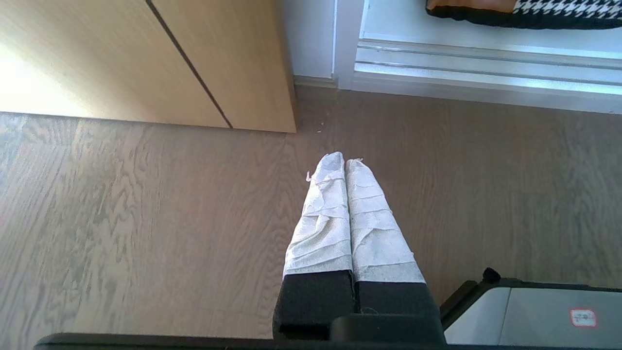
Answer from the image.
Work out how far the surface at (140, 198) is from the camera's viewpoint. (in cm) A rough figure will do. It's roughly 76 centimetres from the lens.
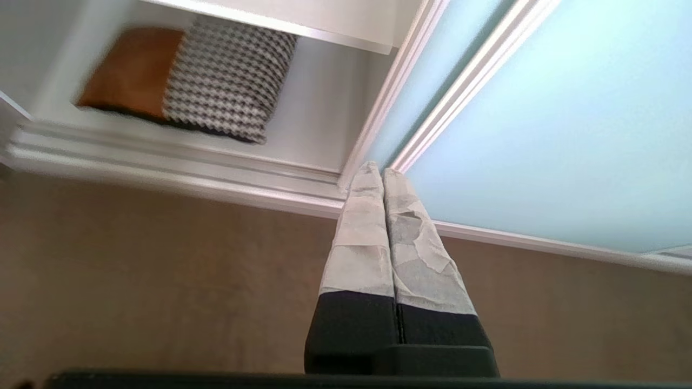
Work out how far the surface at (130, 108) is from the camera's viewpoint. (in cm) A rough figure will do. It's roughly 80 centimetres from the lens.
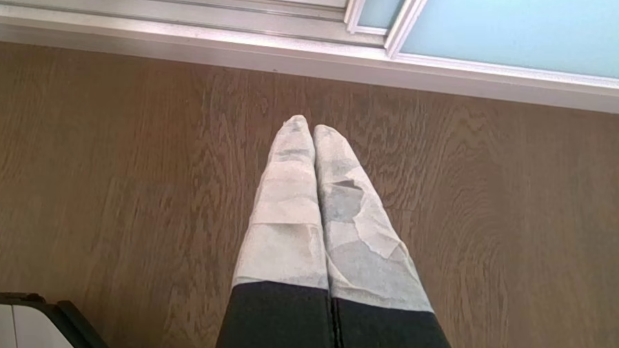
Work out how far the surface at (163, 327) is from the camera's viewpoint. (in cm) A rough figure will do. It's roughly 69 centimetres from the lens.
